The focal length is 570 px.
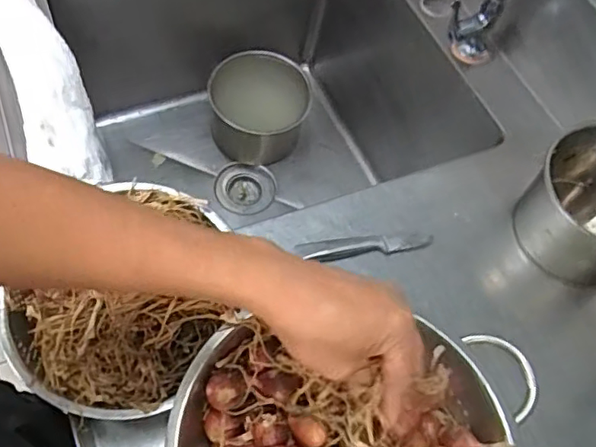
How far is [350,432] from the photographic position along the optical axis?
0.412m

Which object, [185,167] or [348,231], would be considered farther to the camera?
[185,167]

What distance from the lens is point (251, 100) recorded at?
104.5cm

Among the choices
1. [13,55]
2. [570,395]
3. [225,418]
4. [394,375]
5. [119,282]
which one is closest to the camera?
[119,282]

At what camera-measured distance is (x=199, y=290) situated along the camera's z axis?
0.353m

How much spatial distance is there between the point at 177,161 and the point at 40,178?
2.597ft

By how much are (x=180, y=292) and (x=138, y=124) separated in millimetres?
850

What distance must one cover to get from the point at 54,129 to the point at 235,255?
421mm

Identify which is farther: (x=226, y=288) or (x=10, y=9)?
(x=10, y=9)

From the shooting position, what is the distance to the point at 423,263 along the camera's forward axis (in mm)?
671

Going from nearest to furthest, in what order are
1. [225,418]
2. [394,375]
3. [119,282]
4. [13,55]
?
1. [119,282]
2. [394,375]
3. [225,418]
4. [13,55]

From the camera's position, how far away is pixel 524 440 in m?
0.580

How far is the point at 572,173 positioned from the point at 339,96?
0.685 meters

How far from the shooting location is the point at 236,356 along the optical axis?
1.644 feet

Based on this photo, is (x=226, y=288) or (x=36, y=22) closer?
(x=226, y=288)

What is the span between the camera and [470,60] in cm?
83.5

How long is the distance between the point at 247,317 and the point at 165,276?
166 millimetres

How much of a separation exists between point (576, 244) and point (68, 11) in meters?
0.773

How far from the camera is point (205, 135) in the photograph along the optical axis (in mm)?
1146

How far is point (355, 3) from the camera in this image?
1111 mm

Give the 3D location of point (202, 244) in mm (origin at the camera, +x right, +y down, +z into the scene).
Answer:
(-60, 13, 353)

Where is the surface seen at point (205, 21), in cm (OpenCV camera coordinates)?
(-18.1, -39.0, 108.8)

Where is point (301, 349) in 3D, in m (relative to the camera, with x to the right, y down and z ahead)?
(0.002, 0.081, 0.372)
